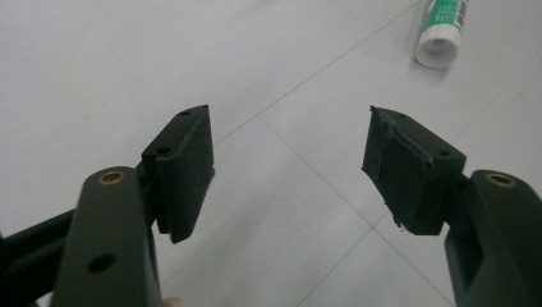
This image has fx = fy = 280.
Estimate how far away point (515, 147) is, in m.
0.166
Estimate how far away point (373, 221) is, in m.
0.145
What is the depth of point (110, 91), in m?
0.181
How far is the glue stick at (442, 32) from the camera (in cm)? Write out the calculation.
Actual size ≈ 2.5 cm
Endpoints: (421, 28), (461, 37)
Size in pixels = √((461 - 421)² + (37 - 28)²) = 41 px
Depth = focal length · actual size / size in pixels = 280 · 2.5 / 41 = 17.1 cm
